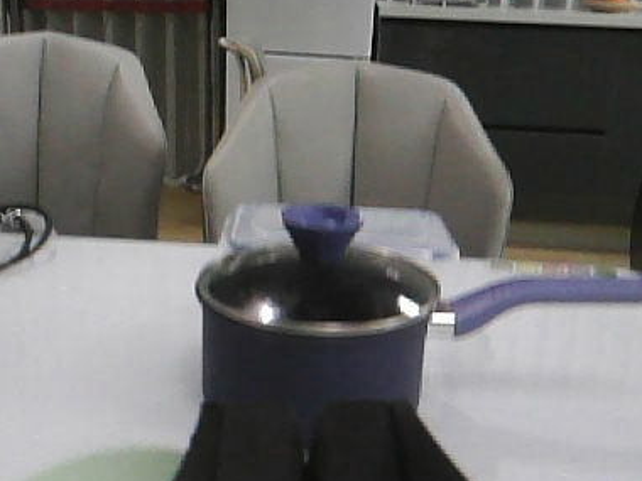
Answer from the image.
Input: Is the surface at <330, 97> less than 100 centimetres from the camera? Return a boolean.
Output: False
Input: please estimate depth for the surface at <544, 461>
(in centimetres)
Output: Roughly 55.7 centimetres.
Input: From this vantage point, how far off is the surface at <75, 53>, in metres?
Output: Roughly 1.584 metres.
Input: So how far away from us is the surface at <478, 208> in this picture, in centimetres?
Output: Roughly 131.7 centimetres.
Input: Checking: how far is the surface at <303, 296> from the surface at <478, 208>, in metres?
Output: Roughly 0.807 metres.
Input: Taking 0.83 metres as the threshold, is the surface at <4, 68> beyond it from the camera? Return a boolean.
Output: True
